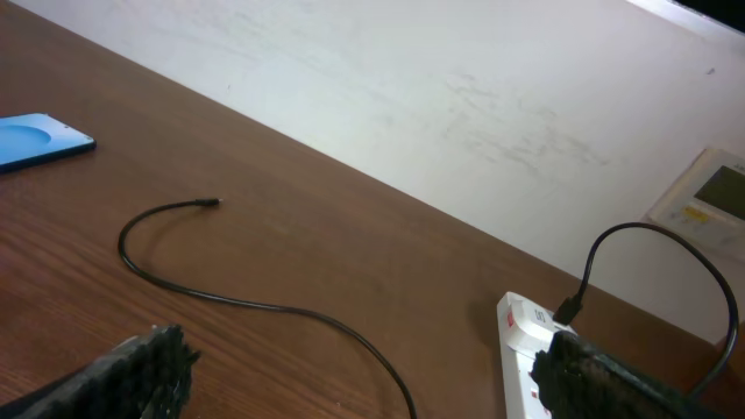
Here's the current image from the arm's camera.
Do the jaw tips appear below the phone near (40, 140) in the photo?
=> Yes
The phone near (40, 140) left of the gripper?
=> Yes
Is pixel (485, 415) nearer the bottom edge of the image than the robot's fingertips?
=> Yes
